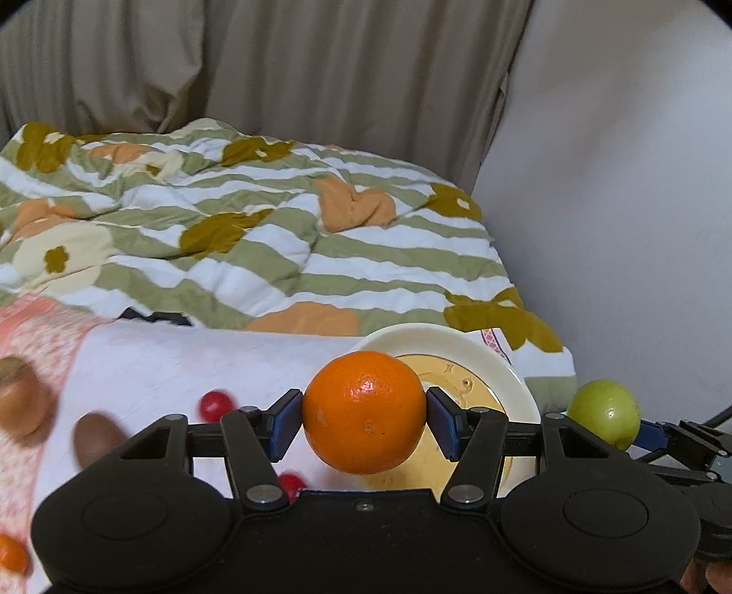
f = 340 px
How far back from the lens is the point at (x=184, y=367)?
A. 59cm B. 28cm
B. 28cm
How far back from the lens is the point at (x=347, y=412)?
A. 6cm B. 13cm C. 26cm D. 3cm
B. 13cm
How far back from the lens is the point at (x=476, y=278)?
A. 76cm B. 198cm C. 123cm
A. 76cm
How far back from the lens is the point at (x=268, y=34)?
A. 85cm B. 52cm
A. 85cm
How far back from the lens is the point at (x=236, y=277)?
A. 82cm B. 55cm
B. 55cm
